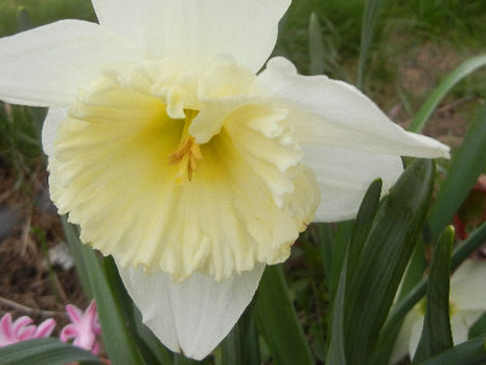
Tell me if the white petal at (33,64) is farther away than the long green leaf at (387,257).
No

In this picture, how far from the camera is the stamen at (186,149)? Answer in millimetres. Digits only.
163

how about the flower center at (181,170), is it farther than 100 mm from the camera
Yes

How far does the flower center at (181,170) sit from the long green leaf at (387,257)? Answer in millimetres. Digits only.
53

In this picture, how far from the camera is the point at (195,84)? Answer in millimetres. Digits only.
157

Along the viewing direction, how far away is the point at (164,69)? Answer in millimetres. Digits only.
162

